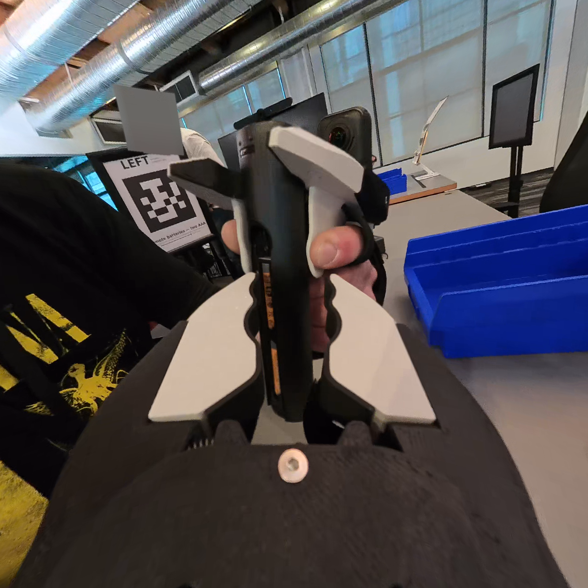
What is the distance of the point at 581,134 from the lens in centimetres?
99.2

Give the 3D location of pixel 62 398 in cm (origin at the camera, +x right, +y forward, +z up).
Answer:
(-24.8, 26.5, -11.3)

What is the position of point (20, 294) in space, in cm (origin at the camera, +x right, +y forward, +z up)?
(-28.3, 25.5, 0.0)

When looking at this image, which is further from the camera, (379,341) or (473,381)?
(473,381)

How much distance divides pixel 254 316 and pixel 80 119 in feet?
18.116

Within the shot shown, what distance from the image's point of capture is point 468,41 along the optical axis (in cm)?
350.4

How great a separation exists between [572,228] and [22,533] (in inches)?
29.89

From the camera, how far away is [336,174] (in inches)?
4.21

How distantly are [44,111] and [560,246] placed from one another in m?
5.544

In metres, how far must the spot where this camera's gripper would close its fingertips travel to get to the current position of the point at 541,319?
0.284

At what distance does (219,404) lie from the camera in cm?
6.4

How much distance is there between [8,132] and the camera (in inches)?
133.59

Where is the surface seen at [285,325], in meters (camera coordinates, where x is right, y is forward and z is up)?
(-0.005, 0.142, -0.018)

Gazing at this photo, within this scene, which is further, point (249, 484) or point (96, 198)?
point (96, 198)

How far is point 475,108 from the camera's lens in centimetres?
380.7

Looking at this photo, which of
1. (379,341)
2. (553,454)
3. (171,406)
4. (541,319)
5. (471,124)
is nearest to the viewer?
(171,406)

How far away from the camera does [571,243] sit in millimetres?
381

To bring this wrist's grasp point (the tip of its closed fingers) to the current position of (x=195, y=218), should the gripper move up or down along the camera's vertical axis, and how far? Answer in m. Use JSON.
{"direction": "up", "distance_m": 0.237}

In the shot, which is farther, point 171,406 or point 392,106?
point 392,106

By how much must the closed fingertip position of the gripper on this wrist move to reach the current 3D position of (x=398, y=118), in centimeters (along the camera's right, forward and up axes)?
(174.1, 397.5, 292.4)

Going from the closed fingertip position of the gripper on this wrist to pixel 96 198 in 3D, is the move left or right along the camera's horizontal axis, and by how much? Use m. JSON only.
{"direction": "left", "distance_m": 0.269}

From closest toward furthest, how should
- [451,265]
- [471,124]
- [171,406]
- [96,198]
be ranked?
1. [171,406]
2. [96,198]
3. [451,265]
4. [471,124]

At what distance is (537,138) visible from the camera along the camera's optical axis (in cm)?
372.4

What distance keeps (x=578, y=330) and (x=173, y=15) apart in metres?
4.002

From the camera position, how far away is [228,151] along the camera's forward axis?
3.715m

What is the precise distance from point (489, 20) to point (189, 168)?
220.05 inches

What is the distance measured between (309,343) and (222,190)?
0.102m
